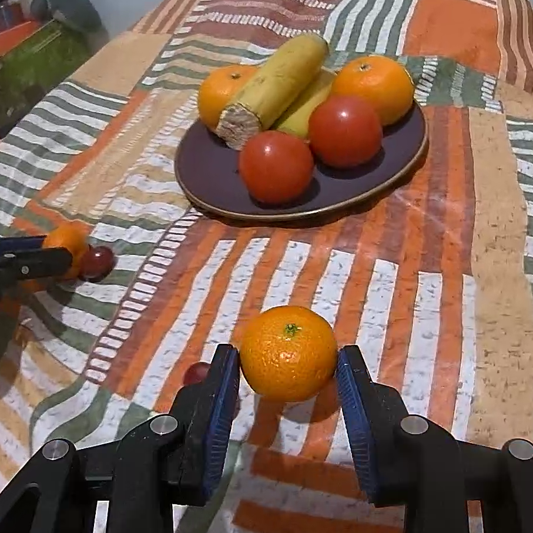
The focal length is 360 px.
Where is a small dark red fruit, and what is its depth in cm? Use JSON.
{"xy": [97, 262], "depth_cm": 21.8}
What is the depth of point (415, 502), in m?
0.05
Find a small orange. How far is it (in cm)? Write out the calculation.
Pixel: (287, 347)
Opposite edges: (240, 353), (336, 353)
Size in pixels = 336 − 240 = 96 px
True size ≈ 3.1 cm
Distance from the camera = focal length × true size / size in pixels = 360 × 3.1 / 96 = 11.6 cm
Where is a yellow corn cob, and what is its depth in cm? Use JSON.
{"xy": [264, 98], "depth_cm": 21.6}
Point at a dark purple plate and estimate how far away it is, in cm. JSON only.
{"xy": [205, 164], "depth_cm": 27.0}
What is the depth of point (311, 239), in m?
0.20
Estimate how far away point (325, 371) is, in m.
0.11
